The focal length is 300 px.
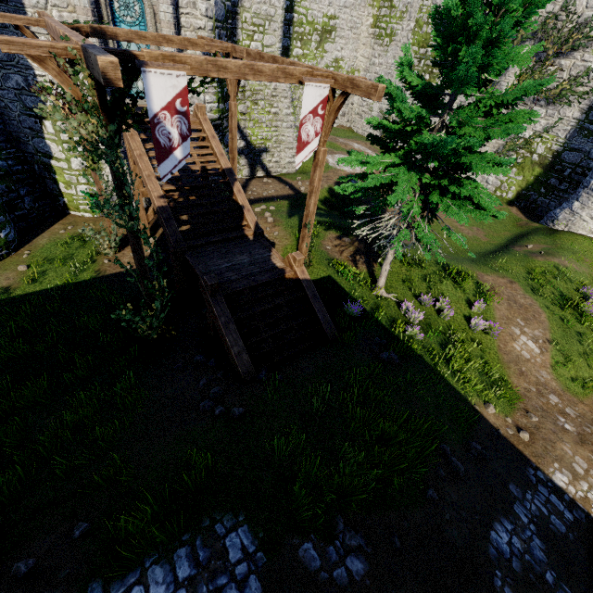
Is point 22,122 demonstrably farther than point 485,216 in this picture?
Yes

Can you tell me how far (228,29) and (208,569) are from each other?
2071 cm

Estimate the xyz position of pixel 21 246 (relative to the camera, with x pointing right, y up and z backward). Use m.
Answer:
(-11.99, 2.20, -12.95)

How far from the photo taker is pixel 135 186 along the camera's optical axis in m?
12.7

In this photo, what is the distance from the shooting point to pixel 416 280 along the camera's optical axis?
1370 cm

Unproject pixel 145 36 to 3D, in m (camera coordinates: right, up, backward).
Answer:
(-5.02, 8.67, -9.89)

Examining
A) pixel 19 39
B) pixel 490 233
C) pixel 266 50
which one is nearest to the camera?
pixel 19 39

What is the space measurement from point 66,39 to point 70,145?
10.8 m

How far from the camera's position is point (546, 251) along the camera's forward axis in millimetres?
17000

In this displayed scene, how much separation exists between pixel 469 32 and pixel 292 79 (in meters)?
4.21

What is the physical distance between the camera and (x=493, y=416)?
8.98m

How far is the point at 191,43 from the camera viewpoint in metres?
10.7

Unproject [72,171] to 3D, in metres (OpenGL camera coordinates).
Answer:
(-10.49, 5.84, -13.91)

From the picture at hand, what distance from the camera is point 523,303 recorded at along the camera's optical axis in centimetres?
1323

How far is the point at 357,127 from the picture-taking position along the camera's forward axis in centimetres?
3441

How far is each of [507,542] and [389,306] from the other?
7623 mm

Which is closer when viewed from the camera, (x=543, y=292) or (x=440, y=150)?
(x=440, y=150)

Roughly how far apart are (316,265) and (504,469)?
8.75 metres

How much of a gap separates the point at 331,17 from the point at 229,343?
109 feet

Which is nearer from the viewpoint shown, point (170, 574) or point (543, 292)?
point (170, 574)

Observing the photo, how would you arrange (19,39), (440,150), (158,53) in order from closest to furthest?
(19,39) → (158,53) → (440,150)

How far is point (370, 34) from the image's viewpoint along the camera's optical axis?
29.8 m

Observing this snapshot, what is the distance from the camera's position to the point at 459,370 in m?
9.82
